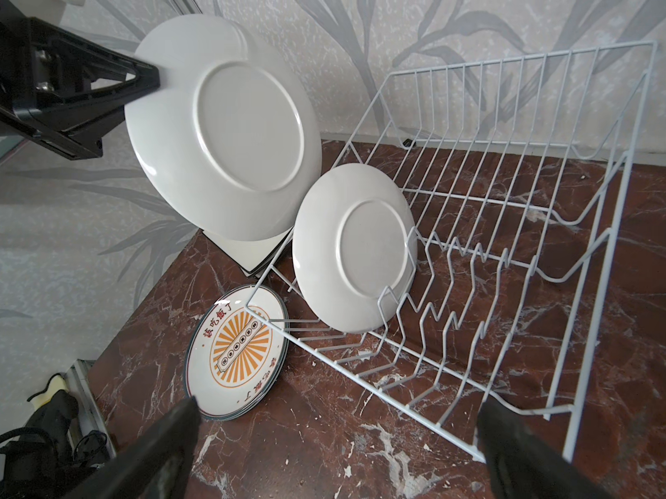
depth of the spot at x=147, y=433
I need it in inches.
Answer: approximately 3.0 inches
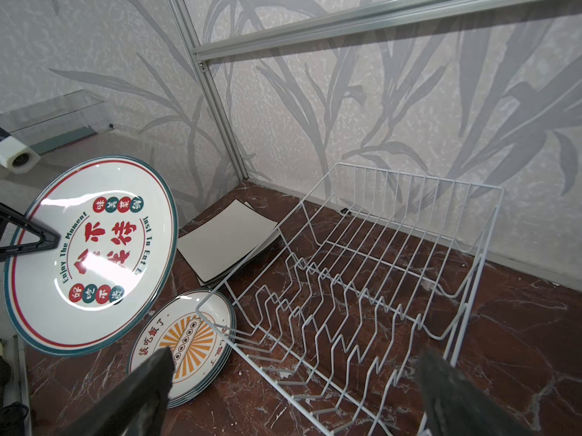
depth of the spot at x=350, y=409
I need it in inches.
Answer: approximately 13.5 inches
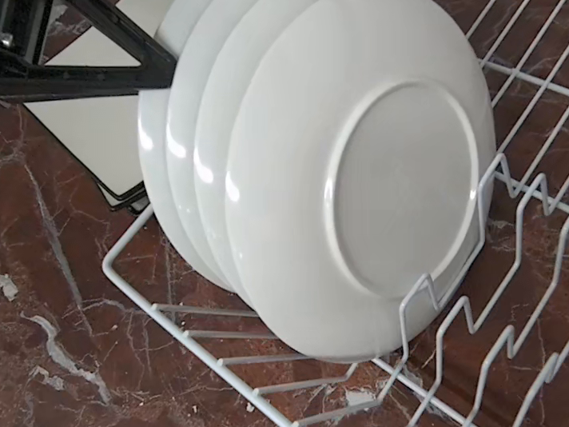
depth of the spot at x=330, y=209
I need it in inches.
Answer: approximately 10.2 inches
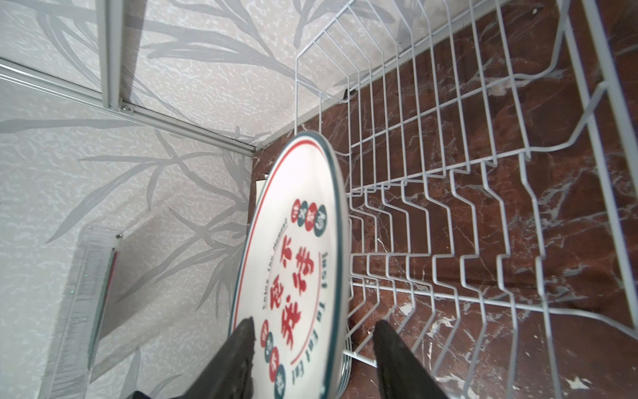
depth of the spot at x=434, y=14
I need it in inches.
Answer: approximately 13.4 inches
